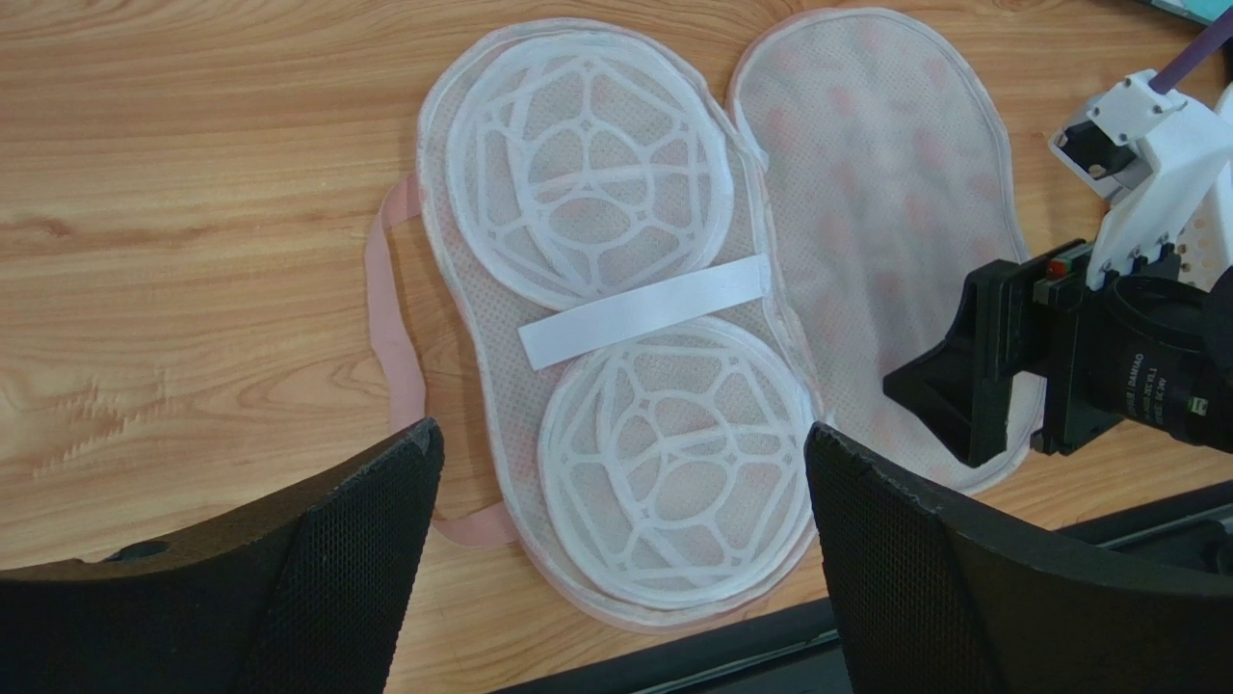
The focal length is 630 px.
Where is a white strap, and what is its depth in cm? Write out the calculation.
Location: (644, 307)
Edges: (524, 349), (770, 270)
Apparent size = √((770 - 524)² + (349 - 270)²) = 258 px
Physical size ≈ 14.7 cm
Distance = focal length · physical size / apparent size = 630 · 14.7 / 258 = 35.9 cm
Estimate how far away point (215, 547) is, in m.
0.07
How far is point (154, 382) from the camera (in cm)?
29.0
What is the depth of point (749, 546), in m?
0.35
